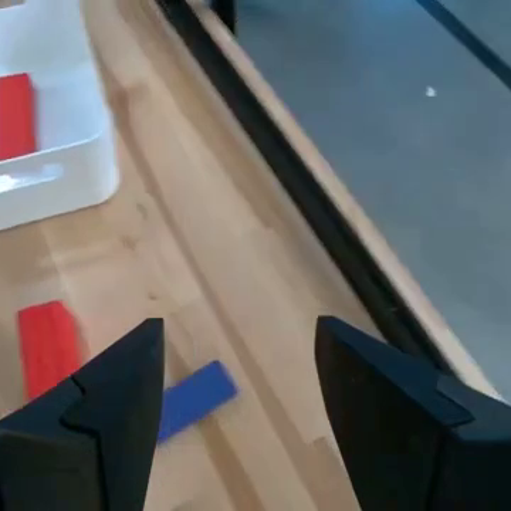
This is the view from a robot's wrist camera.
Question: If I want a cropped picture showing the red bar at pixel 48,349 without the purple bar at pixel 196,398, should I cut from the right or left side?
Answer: right

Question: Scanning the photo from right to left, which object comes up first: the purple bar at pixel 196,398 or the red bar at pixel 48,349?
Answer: the purple bar

